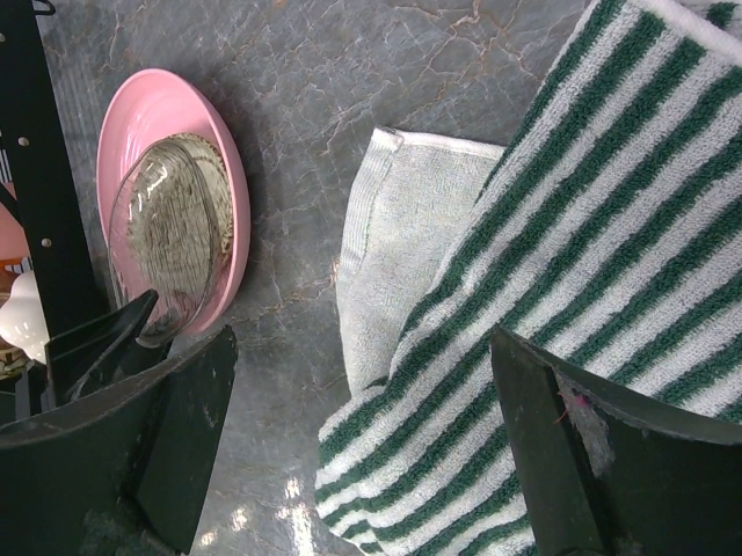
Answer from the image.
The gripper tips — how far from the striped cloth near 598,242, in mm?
101 mm
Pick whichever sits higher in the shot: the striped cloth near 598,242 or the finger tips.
the striped cloth near 598,242
